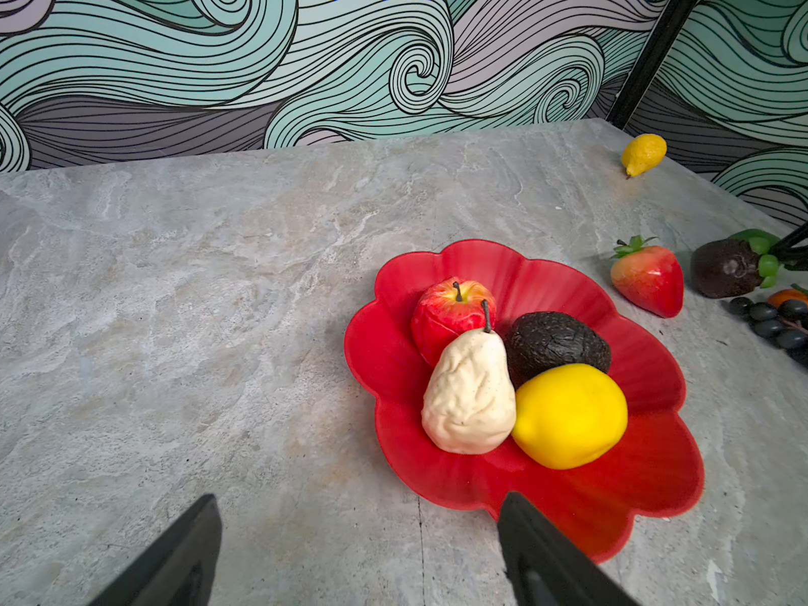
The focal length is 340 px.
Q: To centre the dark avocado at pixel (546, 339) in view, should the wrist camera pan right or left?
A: right
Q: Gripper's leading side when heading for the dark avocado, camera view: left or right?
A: right
